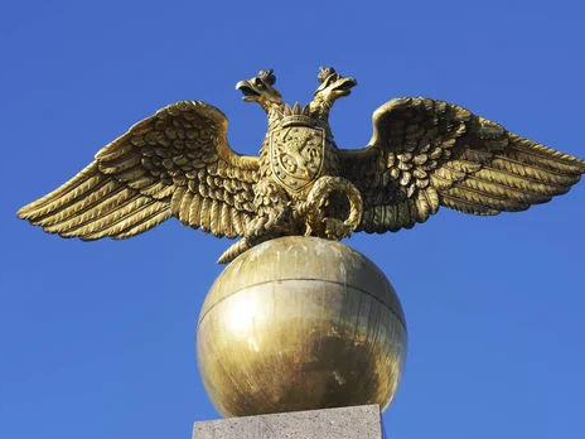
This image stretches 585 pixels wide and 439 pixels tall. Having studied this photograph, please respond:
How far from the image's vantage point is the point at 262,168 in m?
10.9

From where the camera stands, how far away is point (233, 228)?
11.4 meters

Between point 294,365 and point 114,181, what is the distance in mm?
3854

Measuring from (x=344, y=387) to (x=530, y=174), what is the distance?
393cm

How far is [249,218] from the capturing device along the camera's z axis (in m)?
11.5

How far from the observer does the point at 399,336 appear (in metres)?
9.01

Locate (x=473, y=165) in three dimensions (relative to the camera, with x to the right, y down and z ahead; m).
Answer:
(1.81, -0.54, 11.57)

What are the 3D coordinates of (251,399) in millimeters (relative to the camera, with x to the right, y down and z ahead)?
(-304, 1333, 8601)

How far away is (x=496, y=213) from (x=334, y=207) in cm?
193

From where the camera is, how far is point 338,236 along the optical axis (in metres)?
10.1

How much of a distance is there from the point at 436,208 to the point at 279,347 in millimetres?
3511

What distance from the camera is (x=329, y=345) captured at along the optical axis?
848 centimetres

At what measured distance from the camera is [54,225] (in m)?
11.4

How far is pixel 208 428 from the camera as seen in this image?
827cm

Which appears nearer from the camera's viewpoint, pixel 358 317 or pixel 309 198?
pixel 358 317

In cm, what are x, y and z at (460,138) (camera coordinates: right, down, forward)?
(168, -81, 1153)

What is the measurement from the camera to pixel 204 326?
8953 mm

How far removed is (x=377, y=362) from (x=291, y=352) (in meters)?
0.72

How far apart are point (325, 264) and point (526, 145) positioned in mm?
3561

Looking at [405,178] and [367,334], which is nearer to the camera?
[367,334]

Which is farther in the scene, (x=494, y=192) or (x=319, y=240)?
(x=494, y=192)
